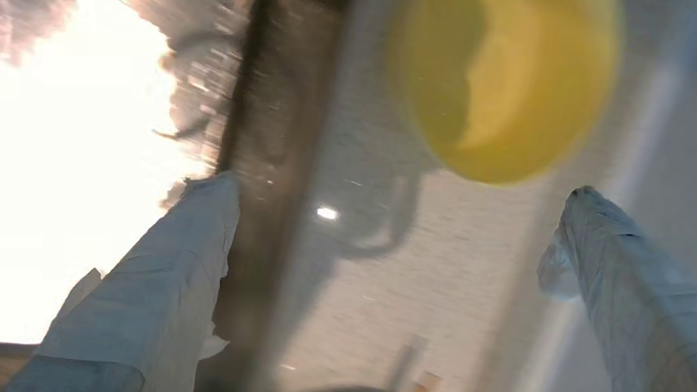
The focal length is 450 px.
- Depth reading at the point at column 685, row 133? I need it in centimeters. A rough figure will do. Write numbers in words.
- twenty-five centimetres
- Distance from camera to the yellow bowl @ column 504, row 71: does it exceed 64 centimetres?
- no
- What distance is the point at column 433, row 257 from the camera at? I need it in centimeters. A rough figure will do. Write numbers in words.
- twenty-eight centimetres
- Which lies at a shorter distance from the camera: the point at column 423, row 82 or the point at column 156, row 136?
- the point at column 423, row 82
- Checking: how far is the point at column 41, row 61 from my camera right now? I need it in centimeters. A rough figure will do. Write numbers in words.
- thirty-seven centimetres
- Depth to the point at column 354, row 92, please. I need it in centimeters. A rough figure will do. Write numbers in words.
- twenty-three centimetres
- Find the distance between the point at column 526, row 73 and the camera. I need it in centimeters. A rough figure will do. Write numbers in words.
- twenty-six centimetres
